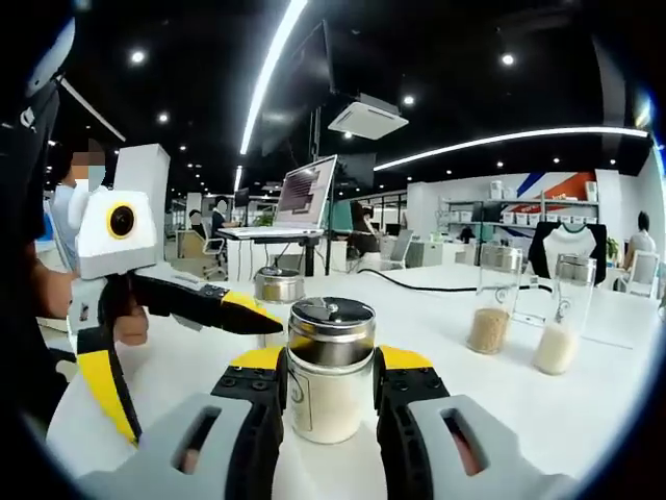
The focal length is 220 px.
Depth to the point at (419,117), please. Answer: 305.7 centimetres
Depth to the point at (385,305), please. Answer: 37.2 centimetres
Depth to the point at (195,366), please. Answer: 15.6 centimetres
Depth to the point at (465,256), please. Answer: 335.0 centimetres
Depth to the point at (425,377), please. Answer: 7.0 centimetres
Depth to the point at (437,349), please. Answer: 21.2 centimetres
